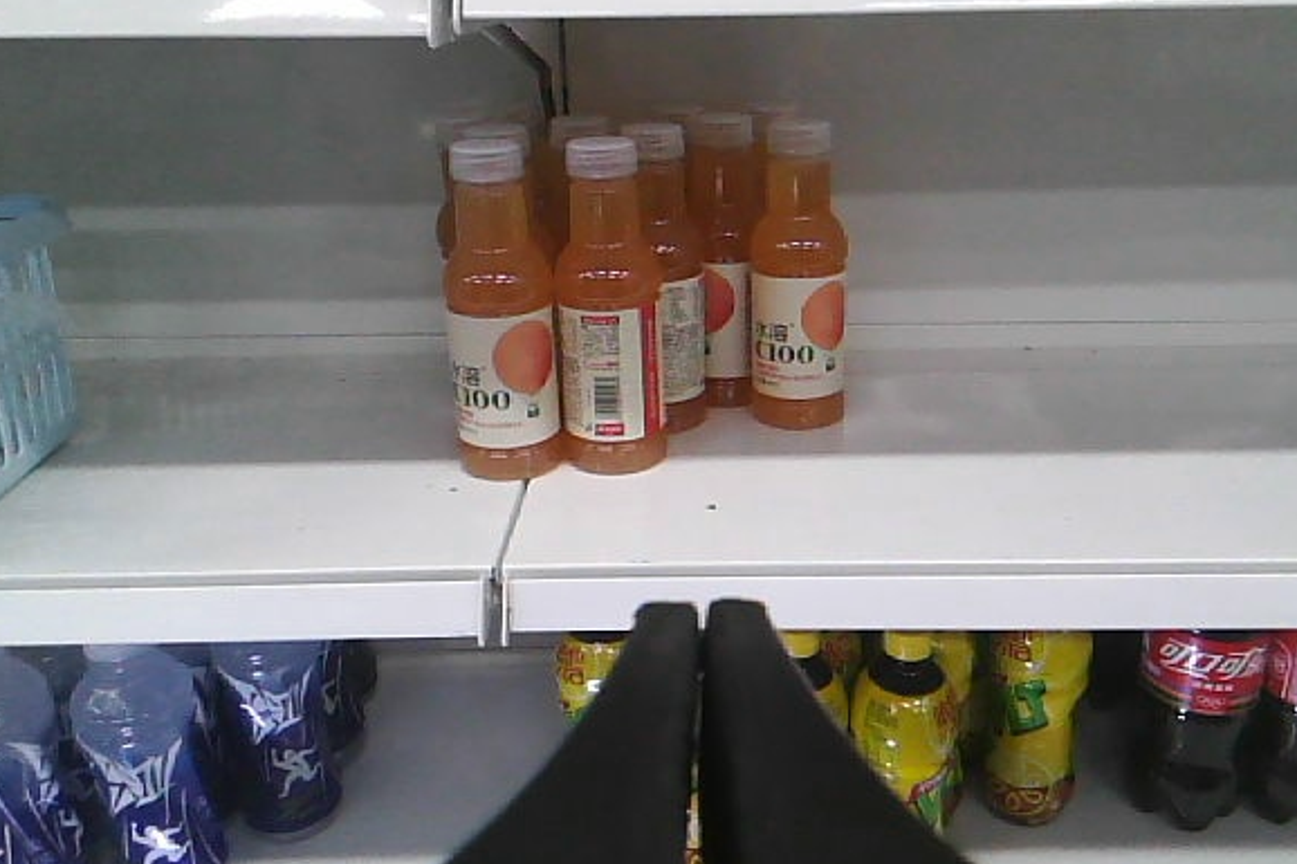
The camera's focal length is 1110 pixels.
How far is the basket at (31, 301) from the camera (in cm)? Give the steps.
True size ≈ 17.0 cm
Opposite edges: (31, 196), (31, 470)
Size in the image = 470 - 196 = 274 px
Depth = focal length × true size / size in the image = 1110 × 17.0 / 274 = 68.9 cm
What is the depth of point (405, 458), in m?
0.702
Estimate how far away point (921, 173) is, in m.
0.848
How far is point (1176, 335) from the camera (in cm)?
88.0
